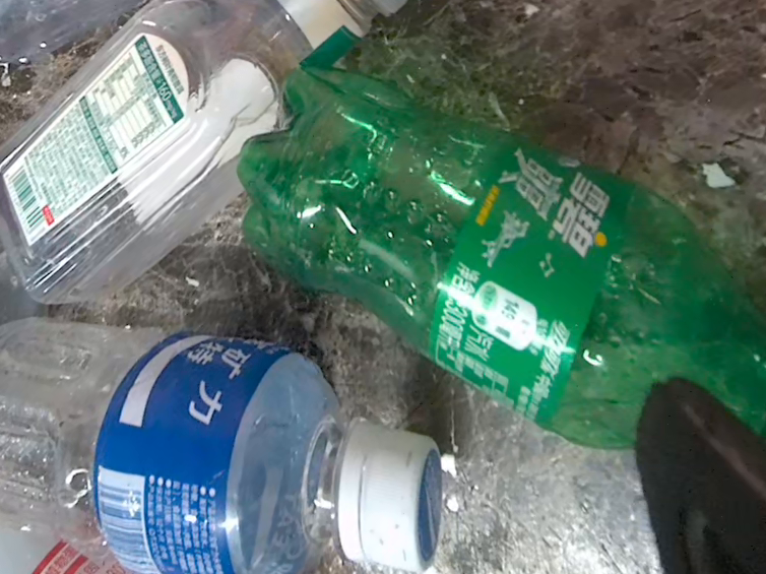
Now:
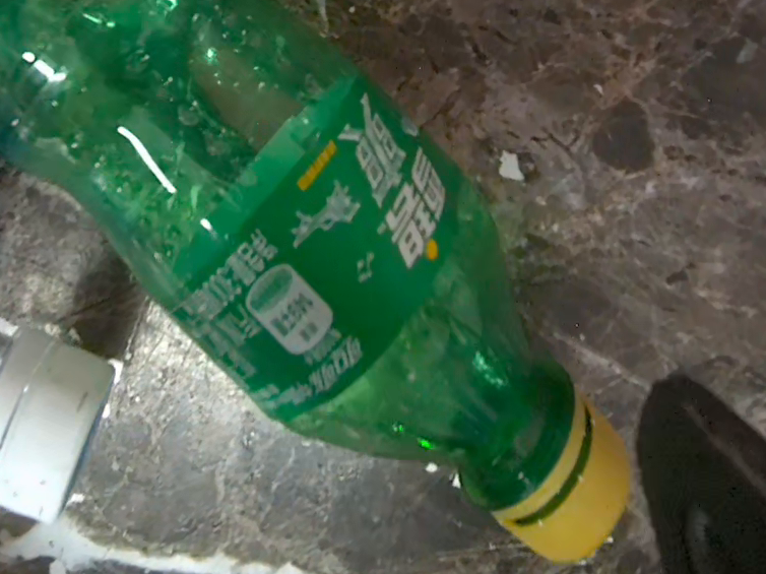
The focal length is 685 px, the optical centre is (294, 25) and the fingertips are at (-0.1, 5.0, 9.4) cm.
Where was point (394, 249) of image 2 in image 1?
[567, 246]
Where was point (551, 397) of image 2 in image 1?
out of view
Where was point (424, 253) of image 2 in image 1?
[594, 243]
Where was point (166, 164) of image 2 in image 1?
[401, 251]
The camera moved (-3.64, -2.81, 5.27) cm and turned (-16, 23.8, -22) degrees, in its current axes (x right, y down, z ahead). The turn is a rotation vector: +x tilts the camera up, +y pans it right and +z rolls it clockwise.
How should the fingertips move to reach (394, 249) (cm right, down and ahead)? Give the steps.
Match in image 1: (567, 246)
Lens distortion: small
With the camera's turn undone = (567, 246) rotated by (16, -23.8, 22) degrees = (212, 68)
Parallax in x = 212 − 394 = -182 px
Pixels from centre = 212 − 294 = -82 px
Depth = (focal length × move right − pixels from centre × move ahead) ÷ parallax = (685 × (-3.64) − (-82) × 5.27) ÷ (-182) = (-2493.4 − (-432.14)) ÷ (-182) = -2061.26 ÷ (-182) = 11.3 cm
Right of the camera ≈ 1.6 cm
Down from the camera ≈ 3.4 cm
Offset = (right, down, depth) − fingertips = (1.6, 3.4, 11.3) − (-0.1, 5.0, 9.4) = (1.7, -1.6, 1.9) cm
If I closed now, would that point be between the fingertips? no
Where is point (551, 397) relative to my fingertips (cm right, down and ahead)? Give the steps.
Match in image 1: out of view, so can't triangulate
Depth by eye ≈ 13.9 cm
Right of the camera ≈ 5.2 cm
Down from the camera ≈ 7.1 cm
Offset = (right, down, depth) − fingertips = (5.2, 7.1, 13.9) − (-0.1, 5.0, 9.4) = (5.3, 2.1, 4.5) cm
If I closed now, would that point be between the fingertips? no
